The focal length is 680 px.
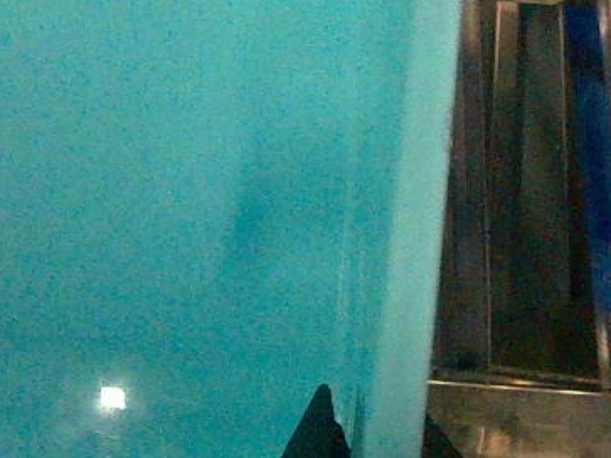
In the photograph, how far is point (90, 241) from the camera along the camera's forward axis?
0.515ft

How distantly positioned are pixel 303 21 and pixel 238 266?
61 mm

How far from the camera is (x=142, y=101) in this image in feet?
0.53

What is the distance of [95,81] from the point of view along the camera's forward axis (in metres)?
0.16

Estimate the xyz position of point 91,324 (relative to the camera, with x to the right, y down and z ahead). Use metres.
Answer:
(-0.048, 0.022, 0.153)

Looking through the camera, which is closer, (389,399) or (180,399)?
(389,399)

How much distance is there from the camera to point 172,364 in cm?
15.0

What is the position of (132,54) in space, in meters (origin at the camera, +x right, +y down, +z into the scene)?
(-0.041, -0.042, 0.164)

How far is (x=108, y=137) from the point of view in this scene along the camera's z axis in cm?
16.1

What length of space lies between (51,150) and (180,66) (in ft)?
0.12

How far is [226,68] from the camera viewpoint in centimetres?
16.2

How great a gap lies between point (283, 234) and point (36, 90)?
0.227 ft

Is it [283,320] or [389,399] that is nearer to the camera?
[389,399]

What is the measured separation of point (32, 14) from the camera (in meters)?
0.17

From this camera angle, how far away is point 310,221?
0.526 feet

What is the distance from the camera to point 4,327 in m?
0.15

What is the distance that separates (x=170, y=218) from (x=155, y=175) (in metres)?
0.01

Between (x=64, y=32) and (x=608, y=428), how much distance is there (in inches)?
8.59

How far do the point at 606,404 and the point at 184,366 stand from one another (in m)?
0.17

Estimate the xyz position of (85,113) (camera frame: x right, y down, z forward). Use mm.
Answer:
(-52, -27, 162)

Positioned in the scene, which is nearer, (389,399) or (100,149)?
(389,399)
